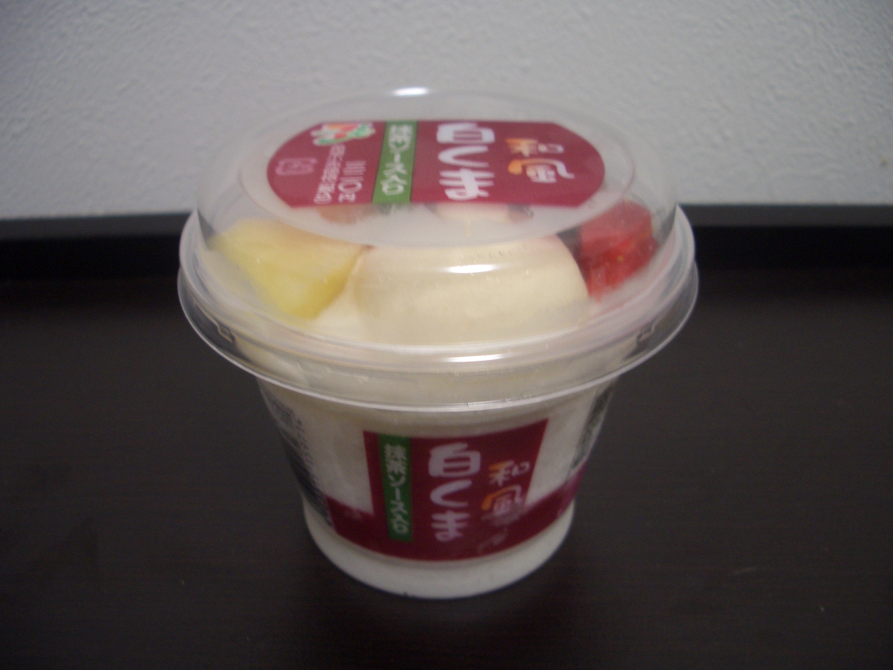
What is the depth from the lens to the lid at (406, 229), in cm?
18.5
